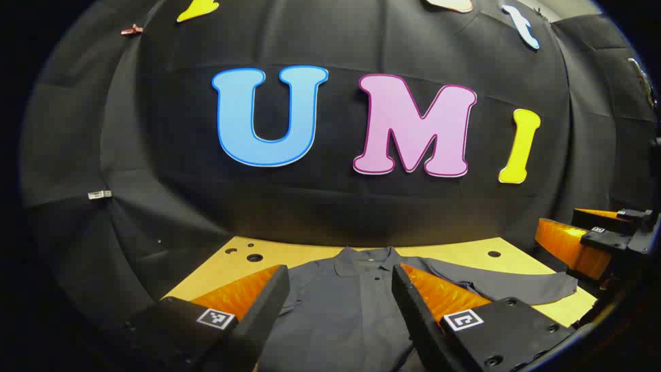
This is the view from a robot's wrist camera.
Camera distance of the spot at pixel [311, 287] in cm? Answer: 52
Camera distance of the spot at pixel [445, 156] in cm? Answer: 56
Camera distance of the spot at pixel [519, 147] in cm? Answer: 51
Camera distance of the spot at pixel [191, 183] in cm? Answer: 65
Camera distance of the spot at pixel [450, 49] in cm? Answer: 45
